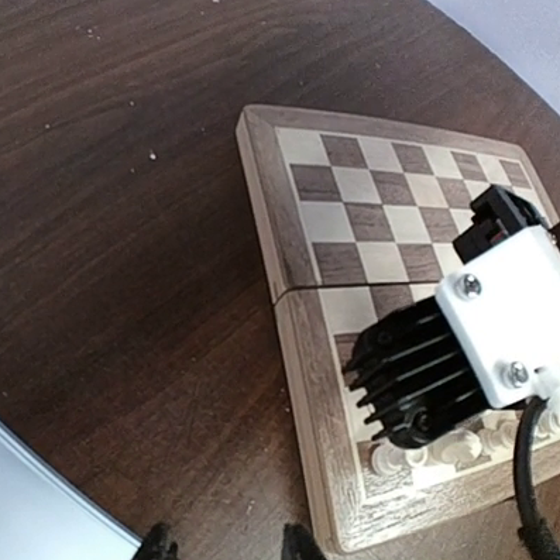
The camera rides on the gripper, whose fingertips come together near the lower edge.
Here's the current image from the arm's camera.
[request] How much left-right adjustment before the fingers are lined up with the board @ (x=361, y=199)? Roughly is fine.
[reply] Right by 86 millimetres
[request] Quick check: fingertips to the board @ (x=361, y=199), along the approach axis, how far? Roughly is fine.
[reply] ~237 millimetres
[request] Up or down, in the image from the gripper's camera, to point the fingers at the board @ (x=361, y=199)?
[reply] Up
